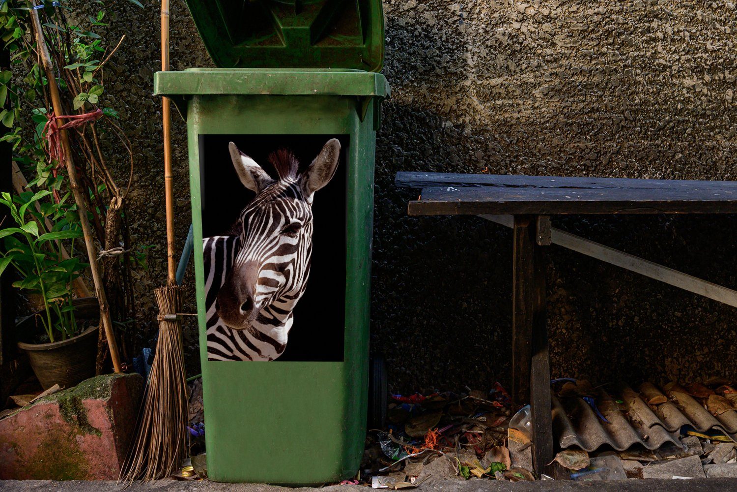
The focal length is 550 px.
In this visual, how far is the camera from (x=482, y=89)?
2.73 meters

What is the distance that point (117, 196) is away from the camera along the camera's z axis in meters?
2.33

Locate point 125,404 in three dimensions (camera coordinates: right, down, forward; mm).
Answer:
(-946, 617, 2135)

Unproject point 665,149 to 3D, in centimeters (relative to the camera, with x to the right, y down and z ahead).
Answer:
(150, -48, 276)

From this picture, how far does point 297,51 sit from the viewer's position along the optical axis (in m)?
2.30

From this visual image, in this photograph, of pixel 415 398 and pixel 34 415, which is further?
pixel 415 398

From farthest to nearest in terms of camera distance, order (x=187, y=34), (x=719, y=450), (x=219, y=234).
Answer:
1. (x=187, y=34)
2. (x=719, y=450)
3. (x=219, y=234)

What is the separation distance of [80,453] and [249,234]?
109 cm

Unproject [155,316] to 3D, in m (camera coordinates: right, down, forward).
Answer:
(-1.11, 0.37, 2.85)

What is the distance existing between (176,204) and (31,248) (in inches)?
28.9

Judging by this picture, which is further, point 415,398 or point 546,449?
point 415,398

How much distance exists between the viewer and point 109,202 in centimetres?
273

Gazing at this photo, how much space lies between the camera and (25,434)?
81.7 inches

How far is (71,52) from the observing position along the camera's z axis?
245 cm

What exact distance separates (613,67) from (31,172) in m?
2.92

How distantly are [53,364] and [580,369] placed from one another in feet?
8.14

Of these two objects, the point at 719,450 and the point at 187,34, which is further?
the point at 187,34

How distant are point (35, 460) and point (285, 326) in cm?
112

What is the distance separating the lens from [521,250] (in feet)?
7.52

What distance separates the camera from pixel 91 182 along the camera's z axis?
243cm

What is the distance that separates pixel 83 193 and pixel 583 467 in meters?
2.35

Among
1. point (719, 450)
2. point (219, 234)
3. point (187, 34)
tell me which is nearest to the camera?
point (219, 234)

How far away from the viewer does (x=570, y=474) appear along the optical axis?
2.11m
